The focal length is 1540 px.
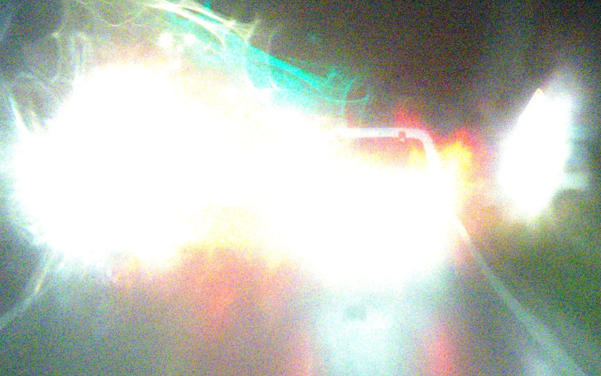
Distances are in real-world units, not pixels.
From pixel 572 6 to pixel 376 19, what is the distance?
17.1 meters

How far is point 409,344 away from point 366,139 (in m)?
2.21

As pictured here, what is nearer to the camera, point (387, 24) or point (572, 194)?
point (387, 24)

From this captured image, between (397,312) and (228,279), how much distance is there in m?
1.83

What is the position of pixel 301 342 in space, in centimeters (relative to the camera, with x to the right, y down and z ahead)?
(1, 163, 1640)

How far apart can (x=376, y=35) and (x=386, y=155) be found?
1.27 m

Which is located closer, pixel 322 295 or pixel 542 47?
pixel 322 295

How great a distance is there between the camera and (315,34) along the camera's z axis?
1641cm

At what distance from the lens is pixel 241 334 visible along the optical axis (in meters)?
16.1

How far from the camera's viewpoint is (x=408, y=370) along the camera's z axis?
53.2 feet

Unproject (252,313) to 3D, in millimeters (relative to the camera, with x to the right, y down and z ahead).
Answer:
(-510, 1308, 16180)

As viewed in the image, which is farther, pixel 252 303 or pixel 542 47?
pixel 542 47

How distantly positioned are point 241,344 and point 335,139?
2.38 meters

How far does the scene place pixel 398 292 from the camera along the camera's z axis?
16.3 metres

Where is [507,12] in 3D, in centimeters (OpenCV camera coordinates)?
(441, -371, 3275)

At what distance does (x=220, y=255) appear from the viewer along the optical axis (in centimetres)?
1628

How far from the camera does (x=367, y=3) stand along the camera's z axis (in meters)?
16.1

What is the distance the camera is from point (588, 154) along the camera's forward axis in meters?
32.6

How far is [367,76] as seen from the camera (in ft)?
53.6

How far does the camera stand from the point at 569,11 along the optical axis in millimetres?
32560

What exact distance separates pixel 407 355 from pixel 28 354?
5387mm
